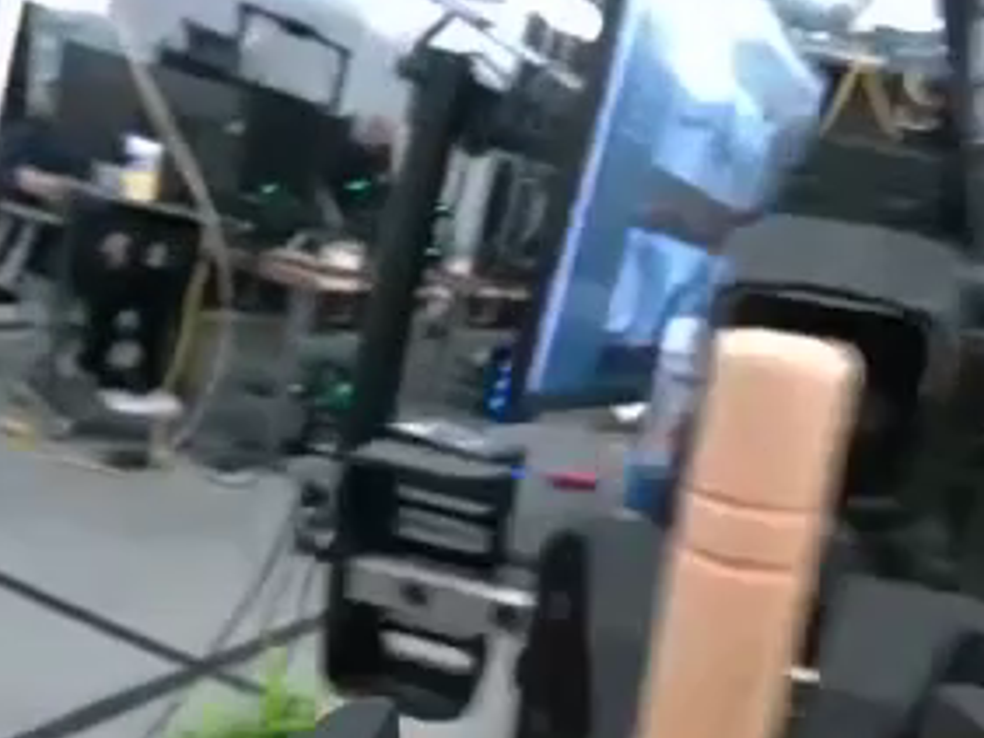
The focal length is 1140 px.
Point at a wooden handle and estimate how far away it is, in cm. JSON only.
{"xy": [786, 379], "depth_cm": 12.8}
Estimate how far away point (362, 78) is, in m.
5.441
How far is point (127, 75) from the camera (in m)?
4.375
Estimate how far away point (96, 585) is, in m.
3.194
